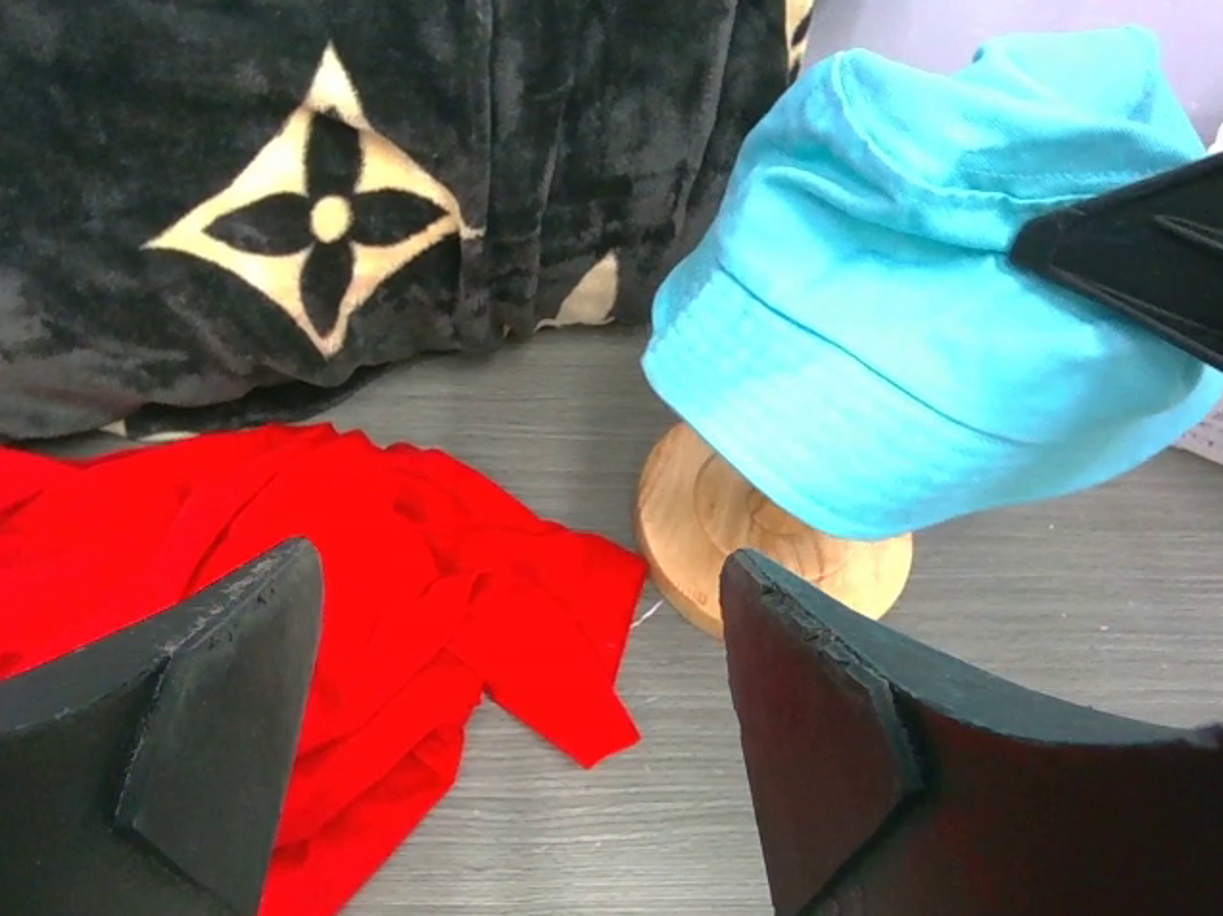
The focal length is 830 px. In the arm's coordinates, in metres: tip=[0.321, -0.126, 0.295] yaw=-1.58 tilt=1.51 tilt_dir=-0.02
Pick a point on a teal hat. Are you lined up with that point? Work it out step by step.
Teal hat: at (916, 392)
Spot straight below the gripper: (479, 872)
Error right in the image: about 0.120 m
Error up in the image: about 0.088 m
Image right, in the arm's axes = (cos(yaw), sin(yaw)) = (cos(-1.58), sin(-1.58)) = (-0.009, -1.000)
Image up, in the arm's axes = (-sin(yaw), cos(yaw)) = (1.000, -0.009)
Move = error right * image right + error up * image up = 0.120 * (-0.009, -1.000) + 0.088 * (1.000, -0.009) = (0.087, -0.121) m
Target = tip + move = (0.321, -0.126) + (0.087, -0.121) = (0.408, -0.247) m
Distance to move = sqrt(0.087^2 + (-0.121)^2) = 0.149 m
Lined up (within 0.02 m)? 0.149 >= 0.02, so no
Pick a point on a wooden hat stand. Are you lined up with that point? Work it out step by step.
Wooden hat stand: at (707, 517)
Spot straight below the gripper: (479, 872)
Error right in the image: about 0.116 m
Error up in the image: about 0.170 m
Image right, in the arm's axes = (cos(yaw), sin(yaw)) = (cos(-1.58), sin(-1.58)) = (-0.009, -1.000)
Image up, in the arm's axes = (-sin(yaw), cos(yaw)) = (1.000, -0.009)
Move = error right * image right + error up * image up = 0.116 * (-0.009, -1.000) + 0.170 * (1.000, -0.009) = (0.169, -0.118) m
Target = tip + move = (0.321, -0.126) + (0.169, -0.118) = (0.490, -0.244) m
Distance to move = sqrt(0.169^2 + (-0.118)^2) = 0.206 m
Lined up (within 0.02 m)? 0.206 >= 0.02, so no
